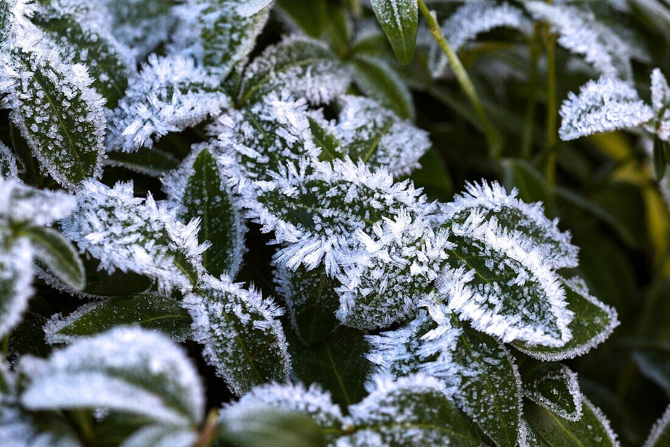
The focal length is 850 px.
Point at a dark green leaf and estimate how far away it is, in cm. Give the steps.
Location: (122, 316)
Endpoints: (44, 327), (187, 312)
Size in pixels = √((187 - 44)² + (327 - 312)²) = 144 px
Physical size ≈ 3.0 cm
Depth = focal length × physical size / size in pixels = 850 × 3.0 / 144 = 17.7 cm
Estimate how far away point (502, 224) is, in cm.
18.6
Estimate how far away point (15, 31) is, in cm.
18.3
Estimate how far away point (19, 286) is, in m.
0.149
